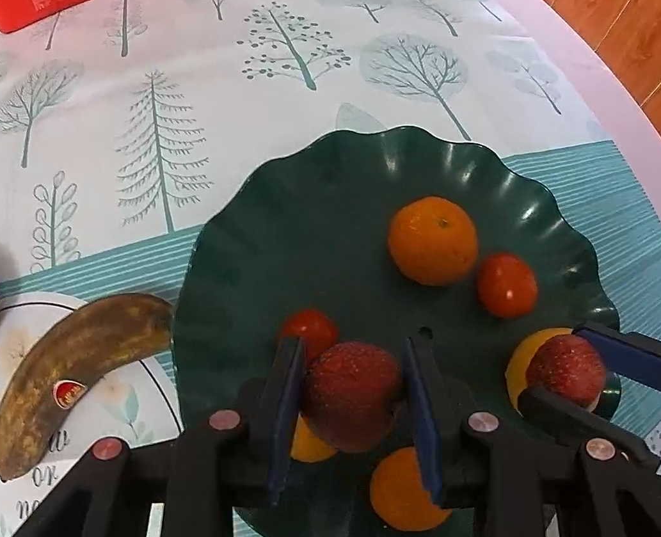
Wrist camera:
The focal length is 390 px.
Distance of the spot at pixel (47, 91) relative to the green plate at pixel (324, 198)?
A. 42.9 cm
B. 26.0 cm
B
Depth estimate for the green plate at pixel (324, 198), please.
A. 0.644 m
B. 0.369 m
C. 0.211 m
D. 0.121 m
C
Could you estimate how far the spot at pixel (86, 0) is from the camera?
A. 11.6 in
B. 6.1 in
A
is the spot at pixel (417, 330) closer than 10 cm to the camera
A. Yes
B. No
B
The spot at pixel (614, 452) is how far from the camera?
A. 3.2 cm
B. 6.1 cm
B
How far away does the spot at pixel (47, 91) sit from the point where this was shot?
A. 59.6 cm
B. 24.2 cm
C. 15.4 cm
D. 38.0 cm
B
